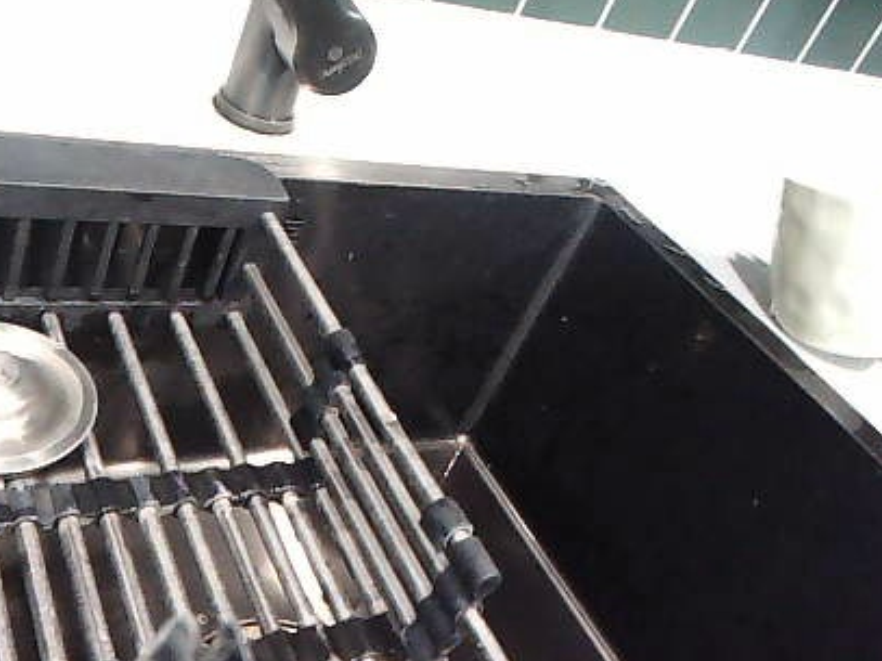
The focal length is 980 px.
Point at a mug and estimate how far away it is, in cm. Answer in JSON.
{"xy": [867, 248], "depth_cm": 51.5}
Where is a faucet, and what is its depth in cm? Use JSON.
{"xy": [308, 37], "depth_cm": 45.4}
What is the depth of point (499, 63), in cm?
68.8
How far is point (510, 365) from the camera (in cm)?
66.1
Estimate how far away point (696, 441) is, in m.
0.542
